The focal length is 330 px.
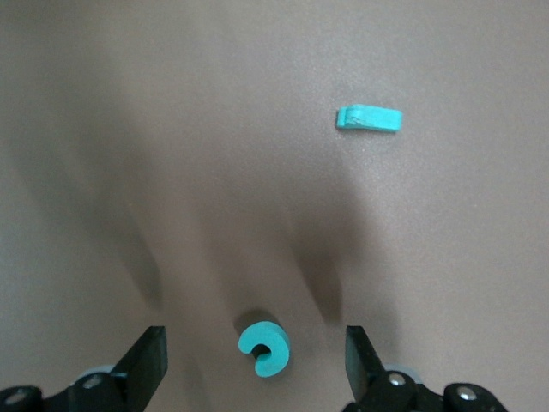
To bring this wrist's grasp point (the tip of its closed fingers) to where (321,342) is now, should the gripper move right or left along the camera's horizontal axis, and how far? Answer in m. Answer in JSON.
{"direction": "right", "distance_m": 0.032}

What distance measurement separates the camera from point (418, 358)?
158 mm

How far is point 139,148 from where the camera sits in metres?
0.157

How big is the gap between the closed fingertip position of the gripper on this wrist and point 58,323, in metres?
0.105

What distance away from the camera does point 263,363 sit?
0.524 feet

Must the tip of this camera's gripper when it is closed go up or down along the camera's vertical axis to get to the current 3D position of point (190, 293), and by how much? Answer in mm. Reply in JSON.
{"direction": "up", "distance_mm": 21}

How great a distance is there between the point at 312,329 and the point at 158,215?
0.305 ft

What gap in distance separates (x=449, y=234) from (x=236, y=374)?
124 mm

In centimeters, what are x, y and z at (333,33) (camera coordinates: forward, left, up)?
(14.3, -2.4, 7.7)

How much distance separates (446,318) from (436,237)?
0.039 meters

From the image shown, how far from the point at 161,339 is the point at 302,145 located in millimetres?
107

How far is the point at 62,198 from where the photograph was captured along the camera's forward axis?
16.4 cm

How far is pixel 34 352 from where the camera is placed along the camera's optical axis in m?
0.177

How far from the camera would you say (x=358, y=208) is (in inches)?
5.97

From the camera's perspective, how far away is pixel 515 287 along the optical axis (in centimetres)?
15.0

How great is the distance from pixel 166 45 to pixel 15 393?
0.142 meters

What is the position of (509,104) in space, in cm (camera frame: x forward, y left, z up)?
(14.0, -9.9, 4.5)

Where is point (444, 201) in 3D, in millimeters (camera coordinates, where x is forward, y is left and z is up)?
(148, -75, 4)

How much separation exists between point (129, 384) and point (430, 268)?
13.2 cm

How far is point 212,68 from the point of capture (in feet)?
0.491

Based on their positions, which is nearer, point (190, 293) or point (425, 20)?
point (425, 20)

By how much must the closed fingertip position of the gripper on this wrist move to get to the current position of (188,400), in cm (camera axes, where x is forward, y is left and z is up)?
(0.8, 3.6, -3.7)

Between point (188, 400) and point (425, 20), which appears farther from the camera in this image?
point (188, 400)

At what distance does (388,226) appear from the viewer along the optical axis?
15.2 cm
